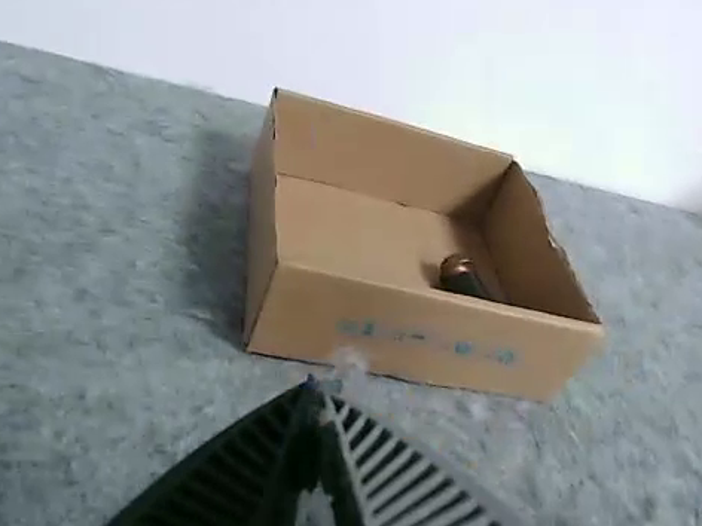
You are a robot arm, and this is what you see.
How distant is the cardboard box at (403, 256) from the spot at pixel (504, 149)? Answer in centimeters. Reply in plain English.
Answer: The spot at pixel (504, 149) and the cardboard box at (403, 256) are 18.6 cm apart.
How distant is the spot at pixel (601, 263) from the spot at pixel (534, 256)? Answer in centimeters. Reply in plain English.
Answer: The spot at pixel (534, 256) and the spot at pixel (601, 263) are 11.3 cm apart.
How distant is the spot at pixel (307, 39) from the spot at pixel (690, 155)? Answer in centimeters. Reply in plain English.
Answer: The spot at pixel (690, 155) and the spot at pixel (307, 39) are 32.6 cm apart.
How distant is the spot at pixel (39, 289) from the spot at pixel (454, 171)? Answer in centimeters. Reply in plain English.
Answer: The spot at pixel (454, 171) and the spot at pixel (39, 289) are 24.0 cm apart.
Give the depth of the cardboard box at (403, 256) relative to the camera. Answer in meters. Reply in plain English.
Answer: The cardboard box at (403, 256) is at a depth of 0.374 m.
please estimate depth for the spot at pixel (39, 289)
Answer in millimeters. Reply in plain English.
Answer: The distance between the lens and the spot at pixel (39, 289) is 272 mm.
